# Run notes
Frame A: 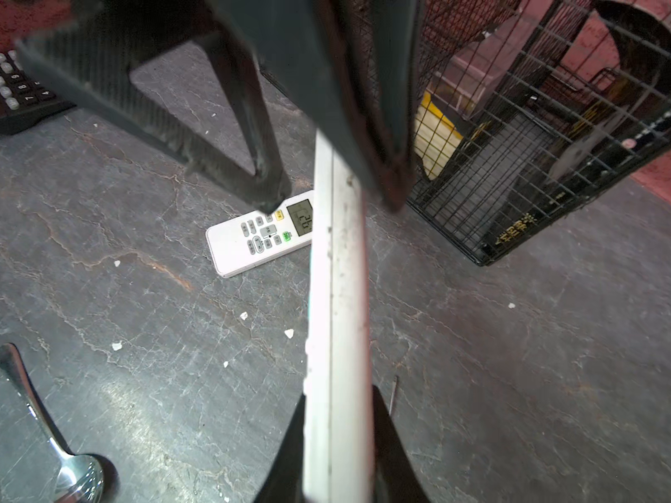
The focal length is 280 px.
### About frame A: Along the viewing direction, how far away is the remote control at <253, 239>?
29.6 cm

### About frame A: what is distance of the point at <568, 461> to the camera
26.0 cm

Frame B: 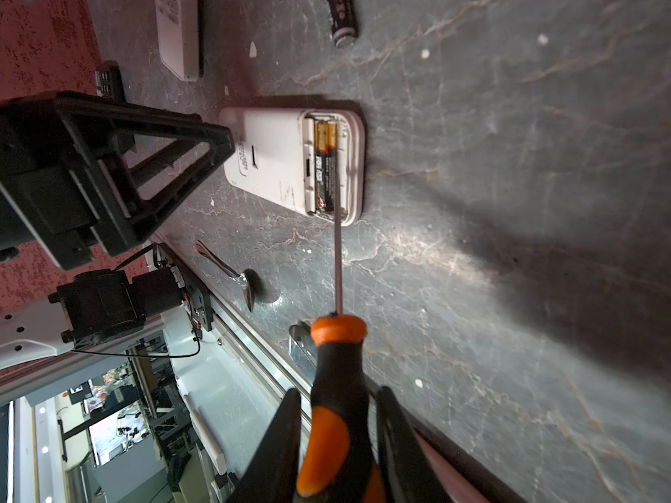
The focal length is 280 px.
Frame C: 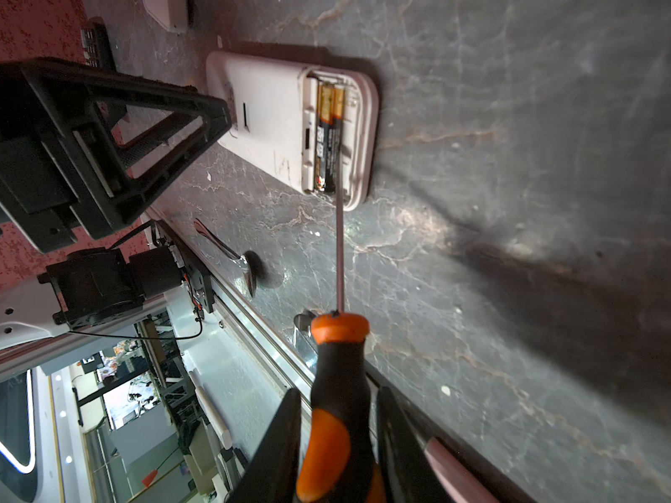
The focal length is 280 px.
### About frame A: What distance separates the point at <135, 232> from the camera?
30.6 cm

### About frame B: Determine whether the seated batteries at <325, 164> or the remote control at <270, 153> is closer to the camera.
the seated batteries

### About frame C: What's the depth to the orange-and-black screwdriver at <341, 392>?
7.8 cm

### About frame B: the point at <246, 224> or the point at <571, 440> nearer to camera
the point at <571, 440>

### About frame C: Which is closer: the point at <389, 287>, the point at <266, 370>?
the point at <389, 287>

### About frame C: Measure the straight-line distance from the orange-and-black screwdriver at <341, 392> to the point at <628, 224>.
8.5 cm

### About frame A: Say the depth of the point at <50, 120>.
35.0 cm

